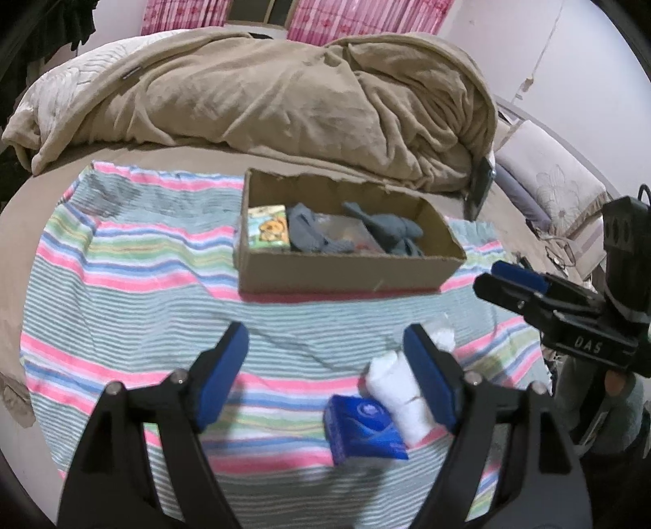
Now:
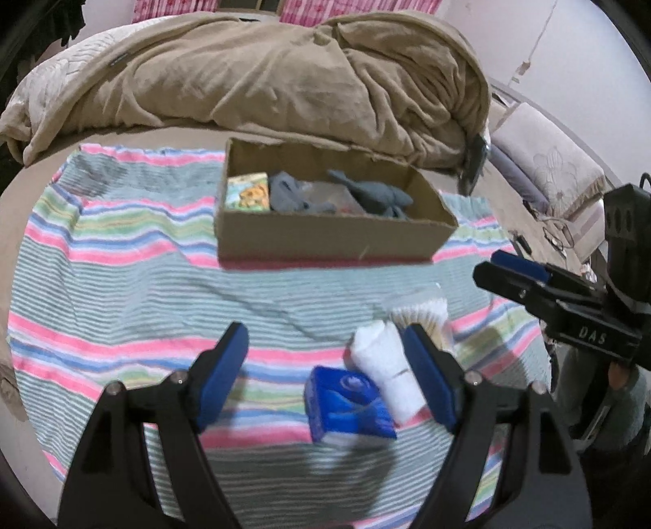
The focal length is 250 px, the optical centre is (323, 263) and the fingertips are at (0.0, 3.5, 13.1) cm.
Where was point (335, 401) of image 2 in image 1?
[354, 428]
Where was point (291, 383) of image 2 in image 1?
[310, 410]
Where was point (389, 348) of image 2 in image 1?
[401, 377]
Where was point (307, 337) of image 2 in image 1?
[325, 367]
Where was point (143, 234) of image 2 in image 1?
[162, 262]
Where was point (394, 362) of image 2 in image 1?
[406, 390]
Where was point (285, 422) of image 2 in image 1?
[307, 448]
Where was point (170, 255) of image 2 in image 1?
[192, 288]
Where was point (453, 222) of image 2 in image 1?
[461, 256]
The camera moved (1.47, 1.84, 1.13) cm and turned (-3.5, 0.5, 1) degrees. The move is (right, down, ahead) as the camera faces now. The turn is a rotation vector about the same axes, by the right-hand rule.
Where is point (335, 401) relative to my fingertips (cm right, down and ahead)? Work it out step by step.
In image 1: (354, 428)
Lens distortion: too large to triangulate
Depth by eye ≈ 14.7 cm
Right of the camera ≈ 0.8 cm
Down from the camera ≈ 9.1 cm
From the fingertips = (right, down, depth) - fingertips = (0.8, 9.1, 14.7) - (0.0, 3.5, 13.1) = (0.8, 5.6, 1.6) cm
Is that point where the fingertips would close? no
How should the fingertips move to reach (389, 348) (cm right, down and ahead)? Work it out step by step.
In image 1: (401, 377)
Lens distortion: too large to triangulate
Depth by eye ≈ 19.4 cm
Right of the camera ≈ 5.5 cm
Down from the camera ≈ 7.1 cm
From the fingertips = (right, down, depth) - fingertips = (5.5, 7.1, 19.4) - (0.0, 3.5, 13.1) = (5.5, 3.6, 6.3) cm
Is that point where the fingertips would close? no
